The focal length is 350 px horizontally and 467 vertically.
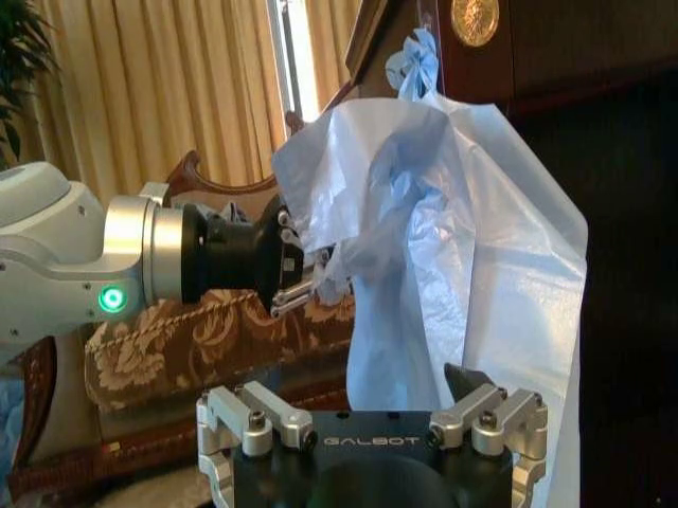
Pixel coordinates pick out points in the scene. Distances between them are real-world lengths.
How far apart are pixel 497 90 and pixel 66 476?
135.6 cm

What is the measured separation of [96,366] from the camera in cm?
96.4

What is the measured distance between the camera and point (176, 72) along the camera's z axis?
2327 mm

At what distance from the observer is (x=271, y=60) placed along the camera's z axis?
2334 millimetres

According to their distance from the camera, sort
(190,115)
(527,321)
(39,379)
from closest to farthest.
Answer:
1. (527,321)
2. (39,379)
3. (190,115)

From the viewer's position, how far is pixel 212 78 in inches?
92.15

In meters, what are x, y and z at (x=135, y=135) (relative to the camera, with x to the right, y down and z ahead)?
(-1.448, -0.660, 2.374)

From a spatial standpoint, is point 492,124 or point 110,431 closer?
point 492,124

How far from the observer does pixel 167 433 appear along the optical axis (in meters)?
1.07

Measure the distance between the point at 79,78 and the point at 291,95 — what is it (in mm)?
1412

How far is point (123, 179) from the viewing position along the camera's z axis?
7.874 feet

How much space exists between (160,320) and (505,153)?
0.99m

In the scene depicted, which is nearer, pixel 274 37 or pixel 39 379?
pixel 39 379

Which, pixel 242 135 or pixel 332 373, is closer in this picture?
pixel 332 373

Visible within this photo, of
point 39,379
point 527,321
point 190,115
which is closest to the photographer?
point 527,321

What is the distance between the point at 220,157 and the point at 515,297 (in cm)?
249.2

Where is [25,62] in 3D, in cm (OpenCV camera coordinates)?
(-171.2, -80.9, 184.3)

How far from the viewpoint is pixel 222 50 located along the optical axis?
2.31 m

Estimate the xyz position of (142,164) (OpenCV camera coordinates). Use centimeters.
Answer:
(-141.5, -51.7, 240.9)

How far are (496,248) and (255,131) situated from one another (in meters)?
2.38

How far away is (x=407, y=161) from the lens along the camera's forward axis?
27.7 cm

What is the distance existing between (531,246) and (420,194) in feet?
0.29

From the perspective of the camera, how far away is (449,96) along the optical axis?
0.31m
